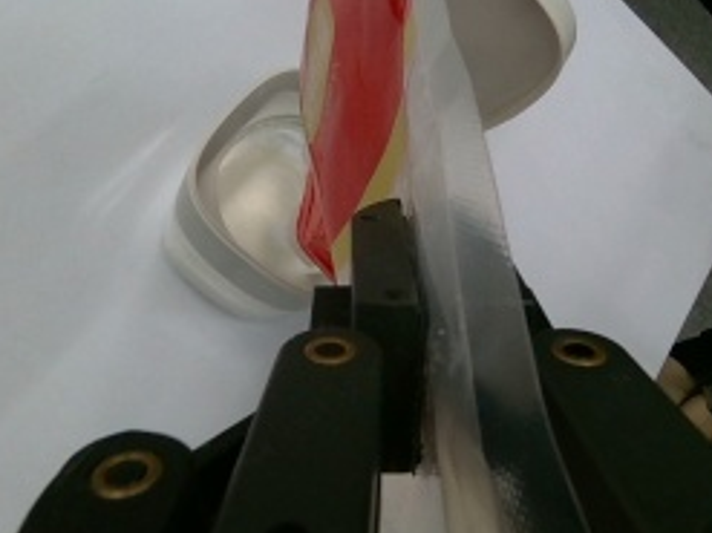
Input: Is the distance from the camera to point (318, 370) smaller than the distance from the camera to point (59, 41)?
Output: Yes.
Input: Is the distance from the camera to point (482, 329) smaller than the distance from the camera to point (110, 93)?
Output: Yes.
Input: Is the distance from the camera to point (589, 491) smaller than the distance from the camera to the open jar at (243, 208)?
Output: Yes.
Input: Is the distance from the camera to point (281, 188) smaller than the distance from the camera to point (577, 226)?
Output: Yes.
Input: I need the actual distance from the open jar at (243, 208) to point (281, 188), not the on-screen one. [centimetres] Roughly is fine.
Output: About 2 cm.
Input: Measure the straight-line distance from point (318, 370) to point (59, 41). [centimetres] Roughly is fine.
Output: About 29 cm.
